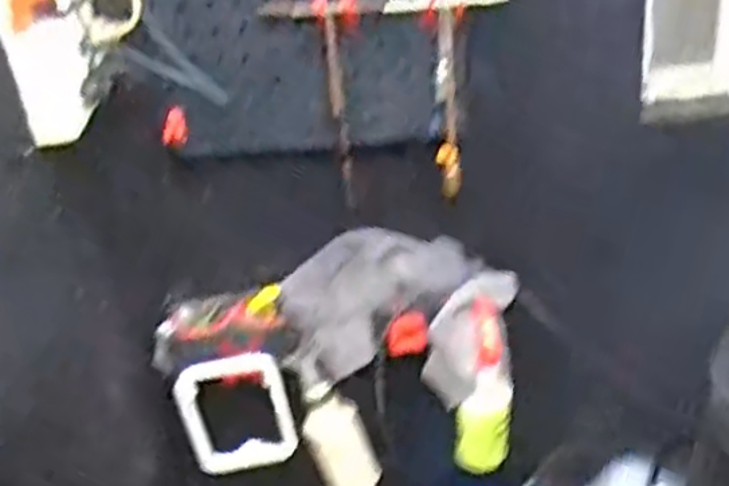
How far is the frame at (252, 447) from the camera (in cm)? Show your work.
Edges: (220, 359), (249, 470)
True size ≈ 19.5 cm
Size in the image = √((249 - 220)² + (470 - 359)²) = 115 px
Focal length ≈ 860 px
Distance = focal length × true size / size in the image = 860 × 19.5 / 115 = 145.8 cm
